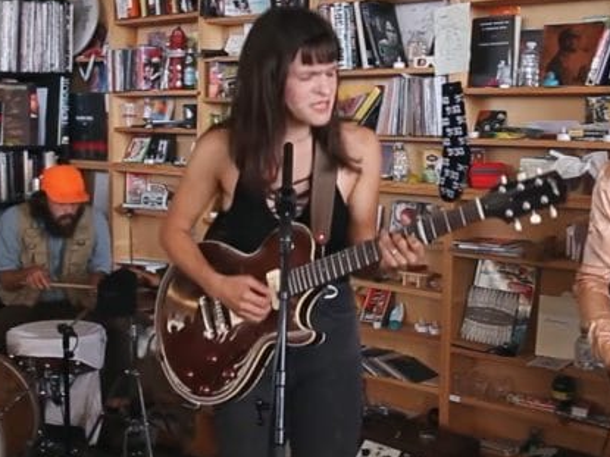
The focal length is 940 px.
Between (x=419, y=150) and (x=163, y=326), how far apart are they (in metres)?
1.72

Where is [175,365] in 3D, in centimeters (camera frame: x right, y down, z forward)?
(-32, 33, 229)

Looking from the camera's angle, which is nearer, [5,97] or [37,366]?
[37,366]

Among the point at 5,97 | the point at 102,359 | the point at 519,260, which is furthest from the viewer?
the point at 5,97

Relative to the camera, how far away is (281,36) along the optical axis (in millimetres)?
2004

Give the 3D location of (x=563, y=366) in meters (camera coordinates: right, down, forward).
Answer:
(0.86, 0.46, 3.29)

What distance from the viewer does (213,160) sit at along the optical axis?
213 centimetres

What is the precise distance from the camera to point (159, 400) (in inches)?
172

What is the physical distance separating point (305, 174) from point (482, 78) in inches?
62.2

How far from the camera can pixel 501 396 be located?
350cm

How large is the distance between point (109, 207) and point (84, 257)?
45cm

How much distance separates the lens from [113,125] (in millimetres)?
4644

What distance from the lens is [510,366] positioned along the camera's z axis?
11.6ft

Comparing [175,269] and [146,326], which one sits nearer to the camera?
[175,269]

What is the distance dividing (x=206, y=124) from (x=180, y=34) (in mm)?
501

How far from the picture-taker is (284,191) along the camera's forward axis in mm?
1909

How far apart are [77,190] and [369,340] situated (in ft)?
4.86

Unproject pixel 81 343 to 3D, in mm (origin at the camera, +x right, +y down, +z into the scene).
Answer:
(-892, 456, 3727)

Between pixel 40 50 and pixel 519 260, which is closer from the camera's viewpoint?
pixel 519 260

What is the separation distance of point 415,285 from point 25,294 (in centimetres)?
174

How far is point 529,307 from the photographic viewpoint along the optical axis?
11.2 ft

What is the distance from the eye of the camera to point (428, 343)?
12.4 feet

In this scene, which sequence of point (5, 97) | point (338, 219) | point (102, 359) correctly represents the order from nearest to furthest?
point (338, 219) → point (102, 359) → point (5, 97)
